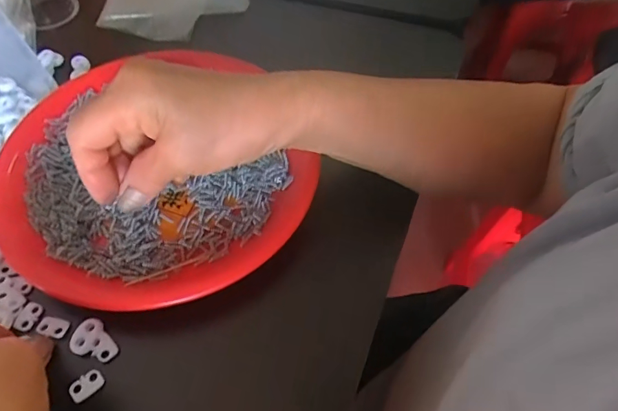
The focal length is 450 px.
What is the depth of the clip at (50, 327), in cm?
28.1
